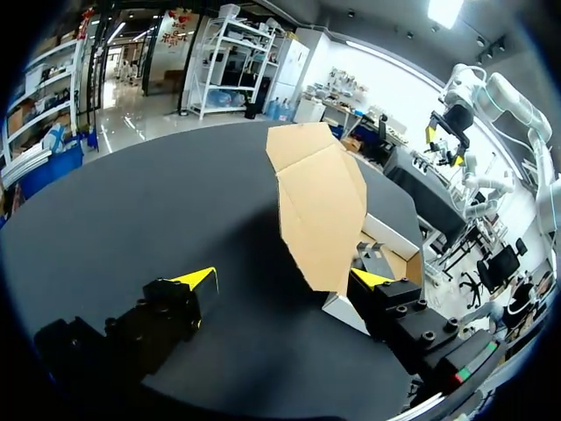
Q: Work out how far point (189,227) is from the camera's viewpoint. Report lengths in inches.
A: Close to 8.9 in.
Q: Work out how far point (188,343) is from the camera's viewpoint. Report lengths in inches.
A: Close to 4.8 in.
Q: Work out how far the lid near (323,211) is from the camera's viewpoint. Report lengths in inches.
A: Close to 7.5 in.
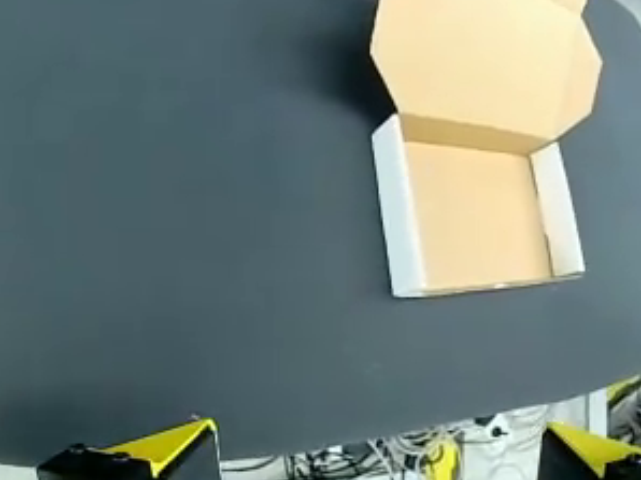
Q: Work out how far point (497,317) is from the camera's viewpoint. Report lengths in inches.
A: Close to 15.4 in.
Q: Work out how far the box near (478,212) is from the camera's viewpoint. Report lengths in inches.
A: Close to 15.9 in.
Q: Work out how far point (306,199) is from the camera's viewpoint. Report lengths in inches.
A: Close to 13.7 in.
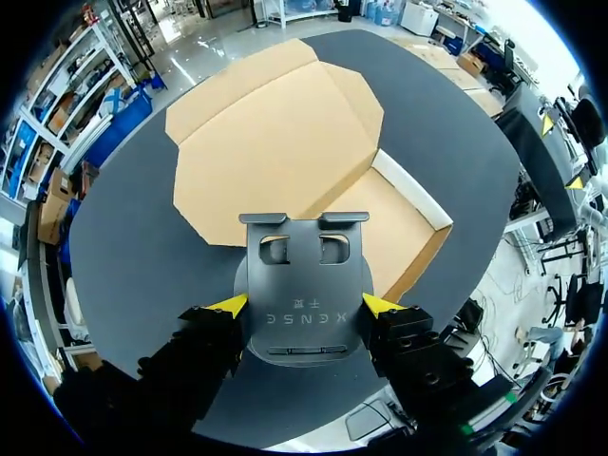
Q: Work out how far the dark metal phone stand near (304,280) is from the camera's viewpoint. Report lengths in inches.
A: Close to 3.7 in.
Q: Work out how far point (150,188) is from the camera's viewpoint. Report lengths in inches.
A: Close to 11.0 in.
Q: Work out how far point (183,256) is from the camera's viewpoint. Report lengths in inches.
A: Close to 9.7 in.
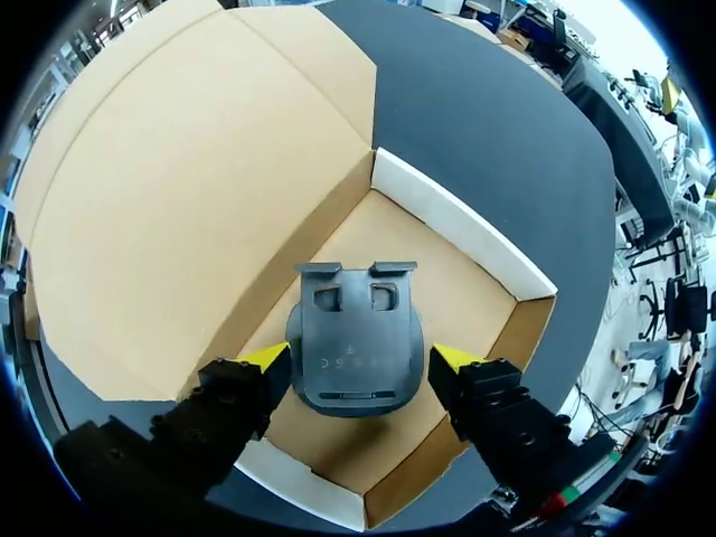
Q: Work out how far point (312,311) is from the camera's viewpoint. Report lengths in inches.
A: Close to 4.6 in.
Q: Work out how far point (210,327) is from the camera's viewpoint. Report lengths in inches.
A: Close to 3.7 in.
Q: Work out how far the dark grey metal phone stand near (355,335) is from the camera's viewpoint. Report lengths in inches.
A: Close to 4.5 in.
